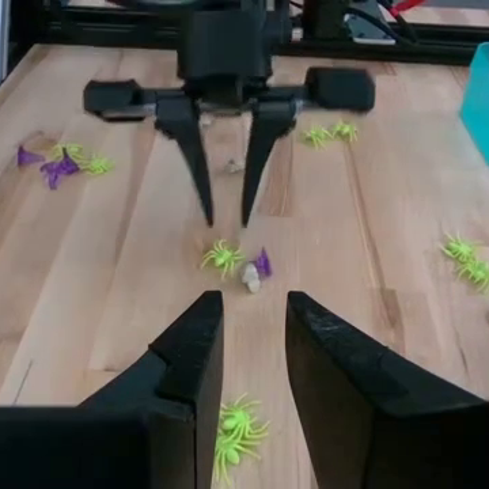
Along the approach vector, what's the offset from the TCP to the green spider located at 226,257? about 0.202 metres
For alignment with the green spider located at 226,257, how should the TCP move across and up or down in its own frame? left: 0.008 metres / down: 0.068 metres
